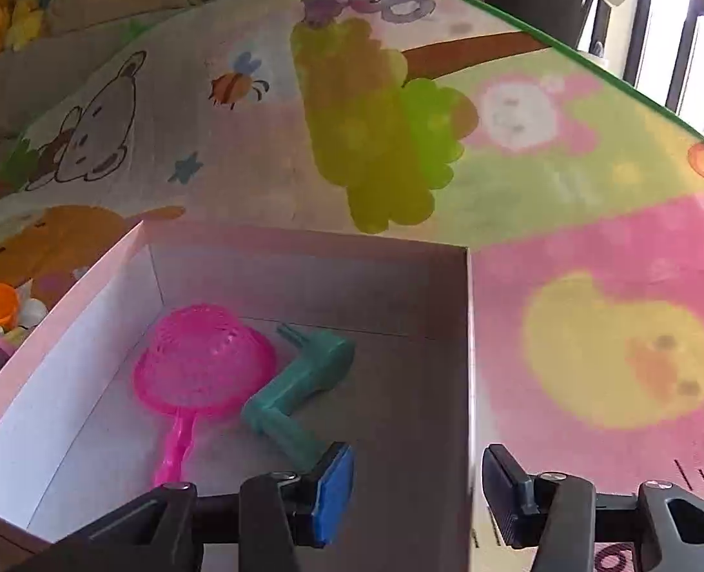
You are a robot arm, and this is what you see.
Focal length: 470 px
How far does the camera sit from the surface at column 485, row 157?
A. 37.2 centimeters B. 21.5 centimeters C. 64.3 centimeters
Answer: A.
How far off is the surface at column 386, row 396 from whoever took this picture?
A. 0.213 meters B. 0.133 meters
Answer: A.
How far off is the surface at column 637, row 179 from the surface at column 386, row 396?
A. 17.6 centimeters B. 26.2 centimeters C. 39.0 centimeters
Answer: B.
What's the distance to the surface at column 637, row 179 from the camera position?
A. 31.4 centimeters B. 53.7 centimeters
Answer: A.
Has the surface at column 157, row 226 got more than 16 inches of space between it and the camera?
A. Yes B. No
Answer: B.
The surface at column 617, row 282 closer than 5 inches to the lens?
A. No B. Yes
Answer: A.
